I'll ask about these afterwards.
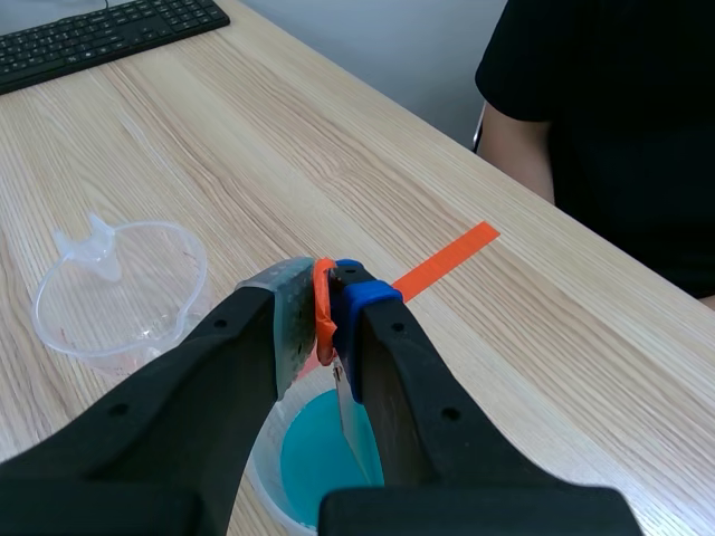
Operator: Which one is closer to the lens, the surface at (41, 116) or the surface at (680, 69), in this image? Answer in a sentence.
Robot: When the surface at (41, 116) and the surface at (680, 69) are compared by distance to the camera, the closer is the surface at (680, 69).
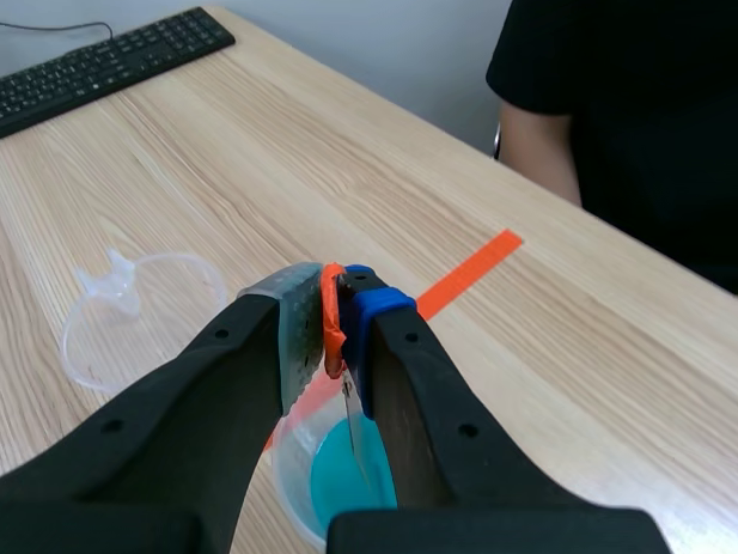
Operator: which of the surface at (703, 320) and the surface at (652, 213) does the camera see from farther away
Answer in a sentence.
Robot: Of the pair the surface at (703, 320) and the surface at (652, 213), the one farther out is the surface at (652, 213).
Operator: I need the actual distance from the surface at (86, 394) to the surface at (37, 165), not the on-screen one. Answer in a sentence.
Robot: From the surface at (86, 394) to the surface at (37, 165) it is 315 millimeters.
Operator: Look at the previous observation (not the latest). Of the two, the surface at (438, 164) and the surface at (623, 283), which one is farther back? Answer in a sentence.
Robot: From the camera's viewpoint, the farther of the surface at (438, 164) and the surface at (623, 283) is the surface at (438, 164).
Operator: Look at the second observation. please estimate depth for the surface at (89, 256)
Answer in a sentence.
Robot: Along the camera's viewing axis, the surface at (89, 256) is 419 millimeters out.
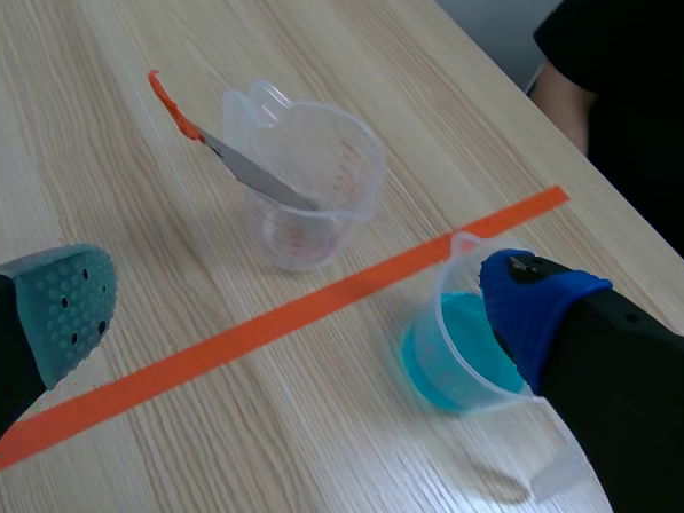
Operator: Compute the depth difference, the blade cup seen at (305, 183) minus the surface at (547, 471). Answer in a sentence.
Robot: Subtracting the depth of the surface at (547, 471) from that of the blade cup seen at (305, 183) gives 72 millimeters.
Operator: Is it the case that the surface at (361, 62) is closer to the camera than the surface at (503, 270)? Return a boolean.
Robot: false
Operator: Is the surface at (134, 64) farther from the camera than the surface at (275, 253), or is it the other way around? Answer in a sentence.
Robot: When the surface at (134, 64) and the surface at (275, 253) are compared by camera distance, the farther is the surface at (134, 64).
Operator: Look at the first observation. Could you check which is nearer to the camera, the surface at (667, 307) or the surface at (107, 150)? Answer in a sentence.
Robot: Between the surface at (667, 307) and the surface at (107, 150), the one closer to the camera is the surface at (667, 307).
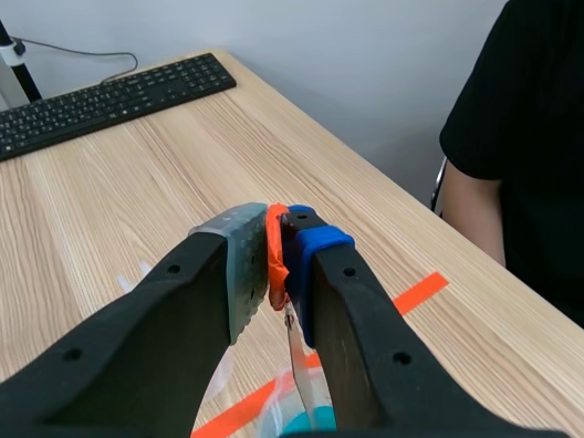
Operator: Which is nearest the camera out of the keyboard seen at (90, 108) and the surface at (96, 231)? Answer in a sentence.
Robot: Depth-wise, of the keyboard seen at (90, 108) and the surface at (96, 231), the nearer is the surface at (96, 231).
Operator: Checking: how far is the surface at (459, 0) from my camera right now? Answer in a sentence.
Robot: Along the camera's viewing axis, the surface at (459, 0) is 738 millimeters out.
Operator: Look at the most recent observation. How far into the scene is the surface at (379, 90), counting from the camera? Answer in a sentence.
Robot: The photo places the surface at (379, 90) at a depth of 882 millimeters.
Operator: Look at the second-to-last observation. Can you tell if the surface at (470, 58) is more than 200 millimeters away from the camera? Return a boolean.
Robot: true
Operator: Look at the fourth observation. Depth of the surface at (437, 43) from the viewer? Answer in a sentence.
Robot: The distance from the camera to the surface at (437, 43) comes out to 796 millimeters.
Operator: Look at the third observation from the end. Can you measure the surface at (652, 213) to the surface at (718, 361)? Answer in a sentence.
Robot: Between the surface at (652, 213) and the surface at (718, 361), the distance is 234 millimeters.
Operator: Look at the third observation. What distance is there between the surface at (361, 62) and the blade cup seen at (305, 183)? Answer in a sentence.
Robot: A straight line from the surface at (361, 62) to the blade cup seen at (305, 183) would be 182 millimeters long.
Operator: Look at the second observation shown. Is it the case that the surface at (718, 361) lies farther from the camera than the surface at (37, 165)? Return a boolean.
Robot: false
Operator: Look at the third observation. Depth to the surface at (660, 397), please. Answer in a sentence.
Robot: The range from the camera to the surface at (660, 397) is 65 millimeters.
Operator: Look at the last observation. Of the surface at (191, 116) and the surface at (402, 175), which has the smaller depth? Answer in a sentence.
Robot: Comparing the surface at (191, 116) and the surface at (402, 175), the smaller distance from the camera belongs to the surface at (191, 116).
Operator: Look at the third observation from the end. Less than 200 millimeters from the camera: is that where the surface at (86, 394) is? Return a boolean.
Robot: false
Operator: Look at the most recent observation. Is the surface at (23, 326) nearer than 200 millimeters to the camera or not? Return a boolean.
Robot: false
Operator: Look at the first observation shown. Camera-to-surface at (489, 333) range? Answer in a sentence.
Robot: The distance from the camera to the surface at (489, 333) is 318 millimeters.
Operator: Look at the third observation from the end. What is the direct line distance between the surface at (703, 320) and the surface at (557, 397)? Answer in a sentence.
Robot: The estimated distance from the surface at (557, 397) to the surface at (703, 320) is 128 millimeters.
